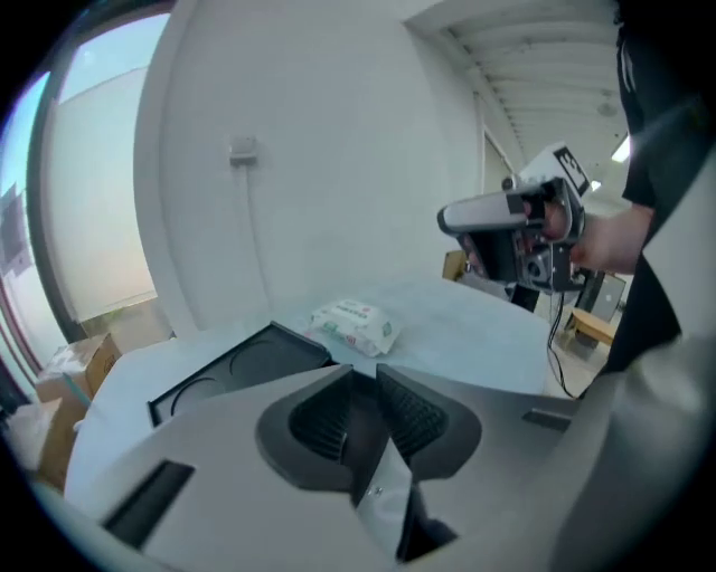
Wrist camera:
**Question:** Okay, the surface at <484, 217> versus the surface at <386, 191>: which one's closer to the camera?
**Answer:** surface at <484, 217>

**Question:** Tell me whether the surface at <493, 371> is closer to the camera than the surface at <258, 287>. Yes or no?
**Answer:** yes

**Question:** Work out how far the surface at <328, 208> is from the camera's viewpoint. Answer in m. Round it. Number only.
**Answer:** 0.63

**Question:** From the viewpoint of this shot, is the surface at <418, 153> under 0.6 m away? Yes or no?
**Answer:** no

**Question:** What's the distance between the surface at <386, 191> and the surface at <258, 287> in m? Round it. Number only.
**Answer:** 0.71

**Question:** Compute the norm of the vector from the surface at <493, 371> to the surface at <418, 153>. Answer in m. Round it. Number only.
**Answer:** 1.06

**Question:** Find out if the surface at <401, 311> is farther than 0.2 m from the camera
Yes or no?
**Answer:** yes

